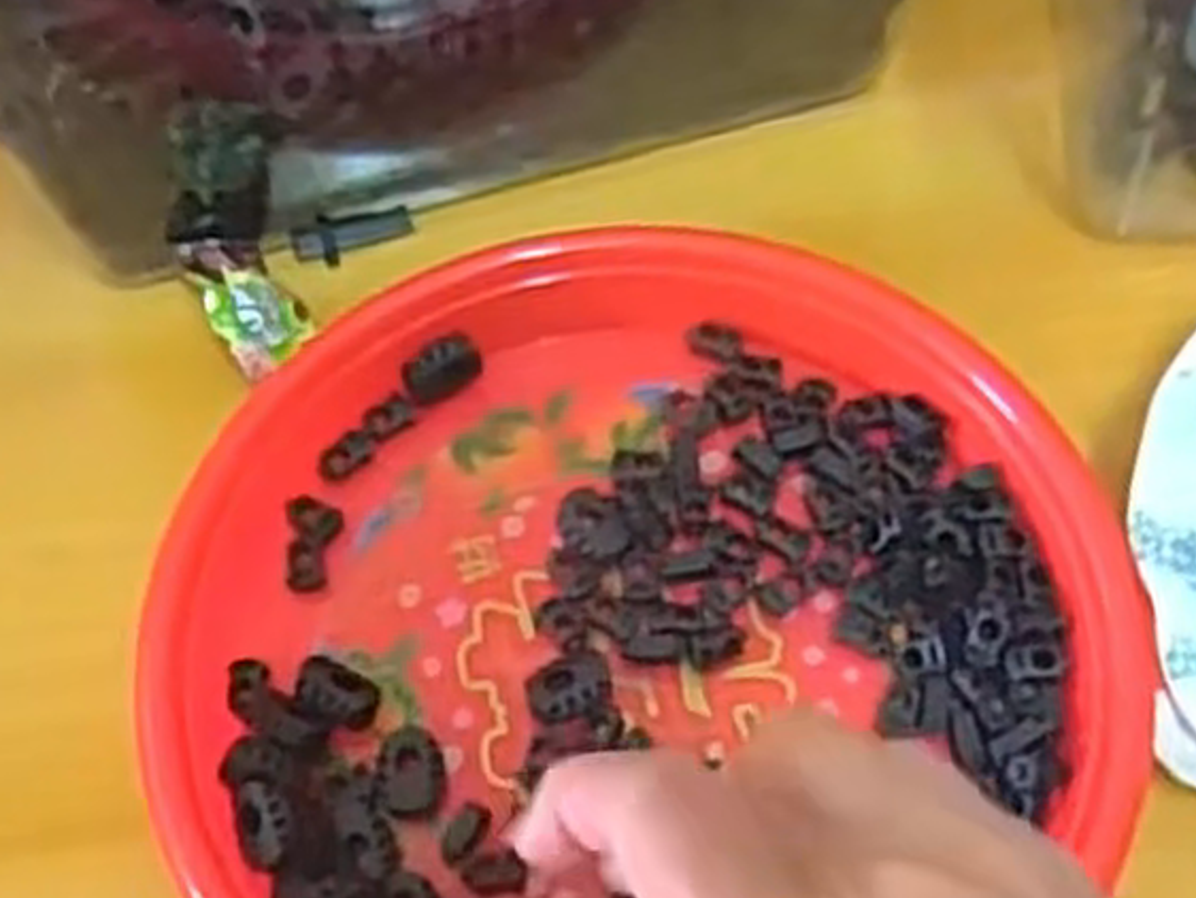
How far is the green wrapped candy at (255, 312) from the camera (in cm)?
45.9
